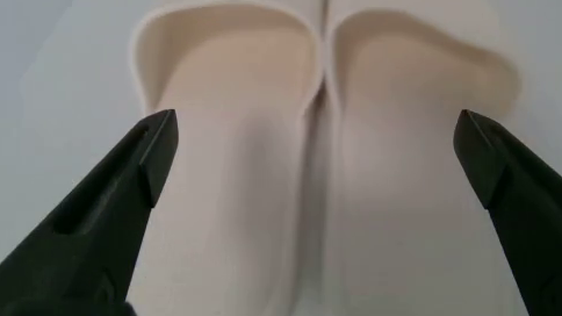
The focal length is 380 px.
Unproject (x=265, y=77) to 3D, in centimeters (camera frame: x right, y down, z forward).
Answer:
(-0.9, -4.7, 22.0)

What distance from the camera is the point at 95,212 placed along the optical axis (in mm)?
87

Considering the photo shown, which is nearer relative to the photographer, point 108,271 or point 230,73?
point 108,271

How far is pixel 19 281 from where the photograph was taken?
6.8 cm

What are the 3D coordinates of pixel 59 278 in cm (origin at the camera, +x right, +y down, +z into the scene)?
(-3.9, 2.1, 6.9)

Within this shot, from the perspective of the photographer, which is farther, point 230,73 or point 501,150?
point 230,73

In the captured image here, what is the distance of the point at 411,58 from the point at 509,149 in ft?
0.472

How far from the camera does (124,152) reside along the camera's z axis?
10.1cm

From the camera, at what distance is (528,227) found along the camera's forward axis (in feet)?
0.286

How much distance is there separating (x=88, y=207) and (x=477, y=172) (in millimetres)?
103

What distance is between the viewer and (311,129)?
0.677 feet

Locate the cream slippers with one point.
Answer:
(370, 165)

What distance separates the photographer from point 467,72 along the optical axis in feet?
0.739

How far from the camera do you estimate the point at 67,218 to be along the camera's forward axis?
0.082 metres

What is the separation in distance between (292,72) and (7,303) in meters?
0.182

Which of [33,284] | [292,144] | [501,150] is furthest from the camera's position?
[292,144]

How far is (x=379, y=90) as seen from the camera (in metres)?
0.218
